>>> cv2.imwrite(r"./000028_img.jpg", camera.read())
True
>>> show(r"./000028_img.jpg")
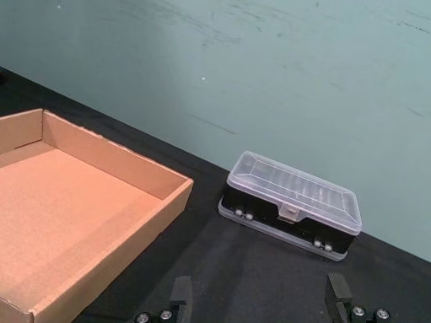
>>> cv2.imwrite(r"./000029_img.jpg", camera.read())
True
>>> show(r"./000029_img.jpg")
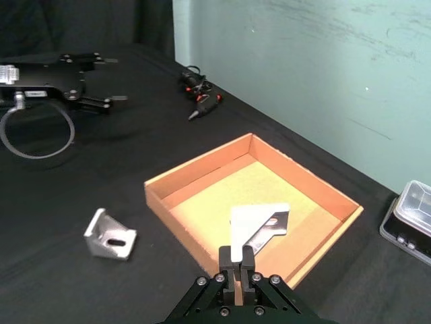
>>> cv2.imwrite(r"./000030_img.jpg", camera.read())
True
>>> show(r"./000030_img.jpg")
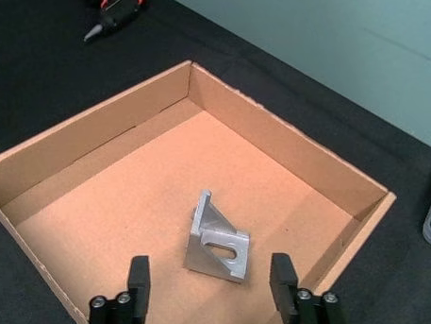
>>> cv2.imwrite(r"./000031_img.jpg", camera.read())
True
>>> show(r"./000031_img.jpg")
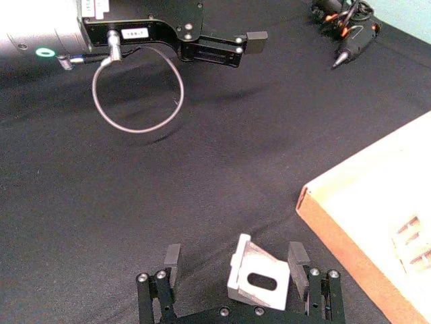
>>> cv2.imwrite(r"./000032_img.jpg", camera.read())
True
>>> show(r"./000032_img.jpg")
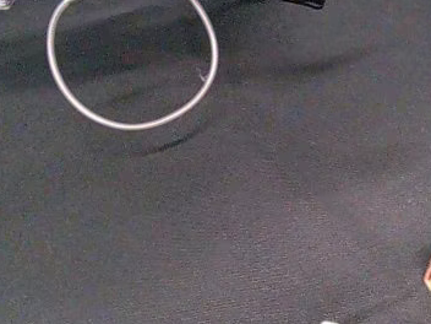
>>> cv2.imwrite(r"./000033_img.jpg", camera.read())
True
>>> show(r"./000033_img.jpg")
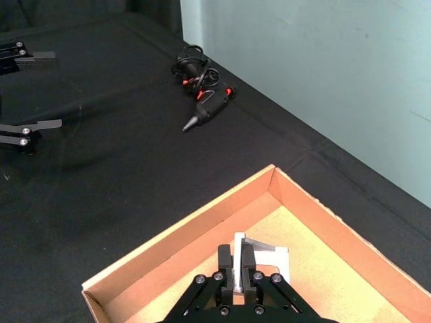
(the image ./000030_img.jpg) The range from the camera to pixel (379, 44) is 62.4 cm.
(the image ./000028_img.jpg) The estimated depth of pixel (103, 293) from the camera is 24.8 cm.
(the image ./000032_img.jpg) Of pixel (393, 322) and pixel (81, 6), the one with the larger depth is pixel (81, 6).
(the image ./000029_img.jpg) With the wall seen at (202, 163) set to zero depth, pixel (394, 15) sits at 17.4 cm.
